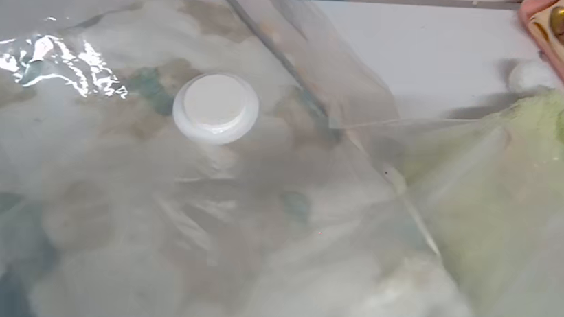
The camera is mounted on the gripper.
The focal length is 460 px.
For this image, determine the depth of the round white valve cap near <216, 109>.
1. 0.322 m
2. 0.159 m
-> 1.
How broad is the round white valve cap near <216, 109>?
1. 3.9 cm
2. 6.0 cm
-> 2.
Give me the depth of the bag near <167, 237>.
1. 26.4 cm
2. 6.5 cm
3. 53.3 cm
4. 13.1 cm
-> 1.
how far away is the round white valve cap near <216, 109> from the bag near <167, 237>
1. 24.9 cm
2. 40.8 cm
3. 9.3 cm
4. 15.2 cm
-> 3.
